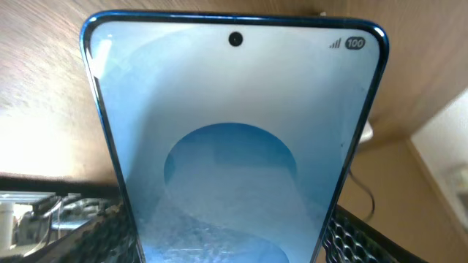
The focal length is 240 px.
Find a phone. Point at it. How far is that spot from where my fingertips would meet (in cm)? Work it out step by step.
Where the fingertips would meet: at (232, 216), depth ~ 9.5 cm
Phone: at (235, 94), depth ~ 6.9 cm
Forward = object depth - fingertip depth = 6.9 - 9.5 = -2.6 cm
Right of the fingertips ~ 0.1 cm
Down from the fingertips ~ -4.5 cm
Straight-line distance = sqrt(forward**2 + right**2 + down**2) = sqrt((-2.6)**2 + 0.1**2 + (-4.5)**2) = 5.2 cm
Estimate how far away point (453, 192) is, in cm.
69.8
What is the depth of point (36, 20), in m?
0.15
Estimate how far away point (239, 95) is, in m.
0.07
